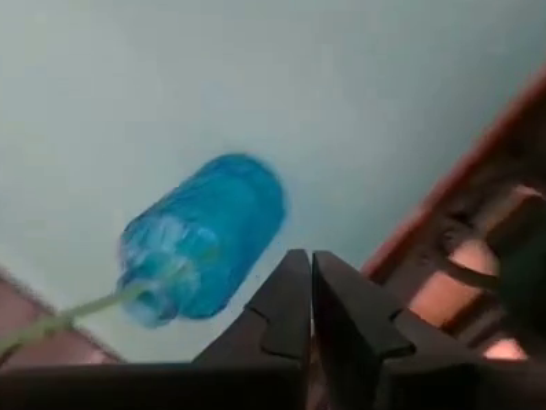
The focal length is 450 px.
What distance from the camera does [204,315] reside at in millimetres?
215

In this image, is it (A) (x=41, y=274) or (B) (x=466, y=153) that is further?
(A) (x=41, y=274)

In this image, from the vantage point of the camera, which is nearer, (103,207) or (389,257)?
(389,257)

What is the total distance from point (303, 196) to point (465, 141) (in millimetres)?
95

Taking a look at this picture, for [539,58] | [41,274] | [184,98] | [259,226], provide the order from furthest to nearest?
[41,274] → [184,98] → [259,226] → [539,58]

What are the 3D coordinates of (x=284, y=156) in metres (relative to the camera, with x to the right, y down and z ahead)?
(0.007, -0.029, 0.261)

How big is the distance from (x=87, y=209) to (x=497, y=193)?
0.911ft

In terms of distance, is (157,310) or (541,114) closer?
(541,114)

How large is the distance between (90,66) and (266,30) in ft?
0.399

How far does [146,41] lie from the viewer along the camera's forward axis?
10.19 inches

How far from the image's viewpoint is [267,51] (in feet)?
0.777

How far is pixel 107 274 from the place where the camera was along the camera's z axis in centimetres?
36.2

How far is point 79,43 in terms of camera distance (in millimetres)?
274

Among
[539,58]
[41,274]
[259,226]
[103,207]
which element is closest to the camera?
[539,58]

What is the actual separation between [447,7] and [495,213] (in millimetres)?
99

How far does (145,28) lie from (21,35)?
0.096 metres

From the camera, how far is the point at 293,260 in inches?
3.84

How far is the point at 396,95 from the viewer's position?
0.736ft

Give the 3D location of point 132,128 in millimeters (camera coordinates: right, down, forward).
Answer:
(-91, -50, 290)

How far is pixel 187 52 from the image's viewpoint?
0.830 feet

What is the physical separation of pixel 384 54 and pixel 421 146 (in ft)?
0.167

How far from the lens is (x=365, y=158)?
245mm

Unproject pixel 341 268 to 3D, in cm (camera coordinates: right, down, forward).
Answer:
(1.4, 1.3, 9.2)
